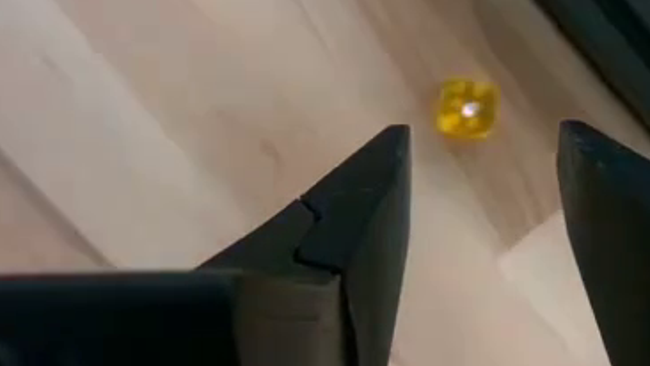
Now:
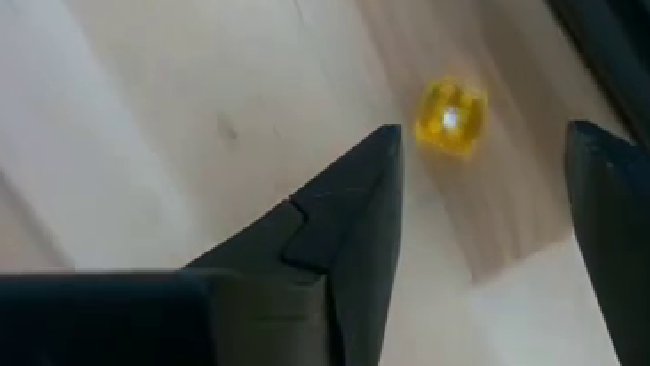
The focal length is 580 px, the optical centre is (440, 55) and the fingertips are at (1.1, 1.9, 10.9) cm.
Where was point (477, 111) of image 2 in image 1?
[490, 101]
